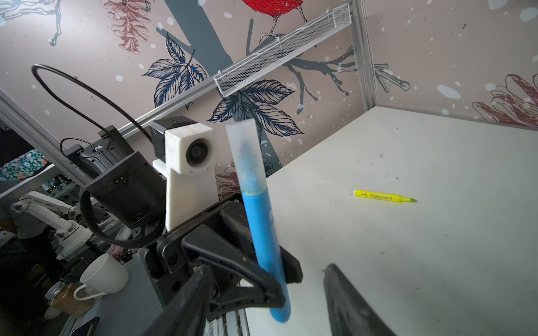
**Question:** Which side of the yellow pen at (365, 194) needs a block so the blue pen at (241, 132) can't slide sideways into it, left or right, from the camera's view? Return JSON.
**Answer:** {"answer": "left"}

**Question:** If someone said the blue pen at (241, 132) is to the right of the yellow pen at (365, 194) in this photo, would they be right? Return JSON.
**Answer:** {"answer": "no"}

